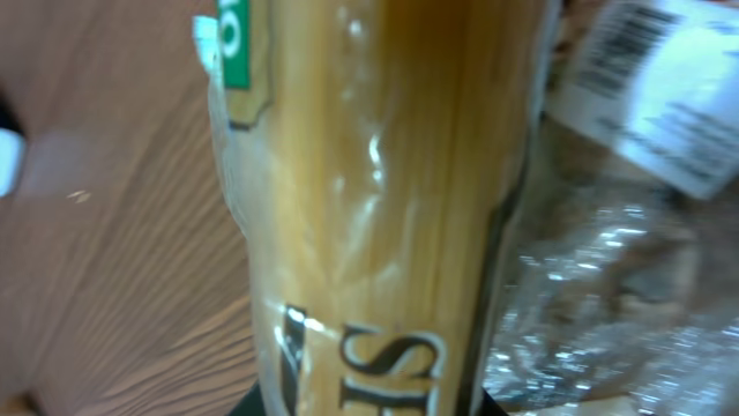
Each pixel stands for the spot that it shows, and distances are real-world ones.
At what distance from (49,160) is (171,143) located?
167mm

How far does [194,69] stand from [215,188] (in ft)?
0.23

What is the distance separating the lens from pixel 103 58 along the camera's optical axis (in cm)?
25.6

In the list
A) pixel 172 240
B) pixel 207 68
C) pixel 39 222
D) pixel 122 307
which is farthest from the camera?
pixel 39 222

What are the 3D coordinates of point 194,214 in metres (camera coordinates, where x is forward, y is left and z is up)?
(0.234, 0.107, -0.005)

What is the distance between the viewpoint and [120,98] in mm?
253

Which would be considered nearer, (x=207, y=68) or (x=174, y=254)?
(x=207, y=68)

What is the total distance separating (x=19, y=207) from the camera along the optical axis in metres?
0.36

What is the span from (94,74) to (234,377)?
9.15 inches

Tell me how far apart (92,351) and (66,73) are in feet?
0.77

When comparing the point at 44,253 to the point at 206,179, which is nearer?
the point at 206,179

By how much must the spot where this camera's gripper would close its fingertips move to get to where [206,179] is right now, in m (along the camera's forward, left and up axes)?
(0.129, 0.095, 0.051)

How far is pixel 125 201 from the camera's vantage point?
0.882ft

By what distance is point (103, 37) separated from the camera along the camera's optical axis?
0.25 metres

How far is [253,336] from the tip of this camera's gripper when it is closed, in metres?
0.15

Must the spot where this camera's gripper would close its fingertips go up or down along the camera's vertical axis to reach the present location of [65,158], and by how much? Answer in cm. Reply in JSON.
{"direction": "up", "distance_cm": 7.3}

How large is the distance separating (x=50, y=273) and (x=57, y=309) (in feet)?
0.11

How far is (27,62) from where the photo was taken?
12.07 inches

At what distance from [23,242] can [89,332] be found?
0.12 meters

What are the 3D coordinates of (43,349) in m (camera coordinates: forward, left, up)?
(0.380, 0.331, -0.147)

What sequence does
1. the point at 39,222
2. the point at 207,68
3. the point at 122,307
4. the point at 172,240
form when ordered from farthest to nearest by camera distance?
the point at 39,222 > the point at 122,307 > the point at 172,240 > the point at 207,68

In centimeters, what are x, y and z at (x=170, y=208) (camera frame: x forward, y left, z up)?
(24.4, 12.8, -0.1)

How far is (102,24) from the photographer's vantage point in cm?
25.0

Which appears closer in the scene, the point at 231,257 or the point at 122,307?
the point at 231,257

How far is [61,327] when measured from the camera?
0.35 metres

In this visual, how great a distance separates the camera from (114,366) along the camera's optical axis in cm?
31.5
